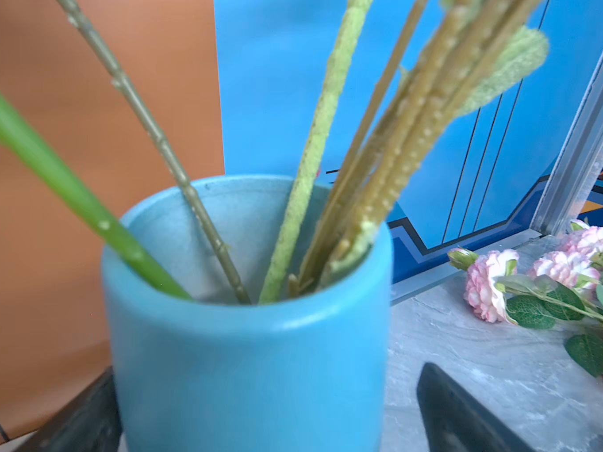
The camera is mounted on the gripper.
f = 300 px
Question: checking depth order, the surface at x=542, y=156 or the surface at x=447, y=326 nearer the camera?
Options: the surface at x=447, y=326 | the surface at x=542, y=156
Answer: the surface at x=447, y=326

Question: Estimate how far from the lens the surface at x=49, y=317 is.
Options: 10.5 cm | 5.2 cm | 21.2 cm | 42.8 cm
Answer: 21.2 cm

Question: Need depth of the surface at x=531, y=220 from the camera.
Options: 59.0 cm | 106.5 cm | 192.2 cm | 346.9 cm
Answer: 59.0 cm

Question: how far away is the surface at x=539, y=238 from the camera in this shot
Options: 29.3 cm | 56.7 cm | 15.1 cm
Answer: 56.7 cm

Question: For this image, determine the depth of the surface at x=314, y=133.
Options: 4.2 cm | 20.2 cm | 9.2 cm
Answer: 9.2 cm

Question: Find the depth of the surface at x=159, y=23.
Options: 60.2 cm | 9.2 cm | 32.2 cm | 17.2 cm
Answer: 17.2 cm

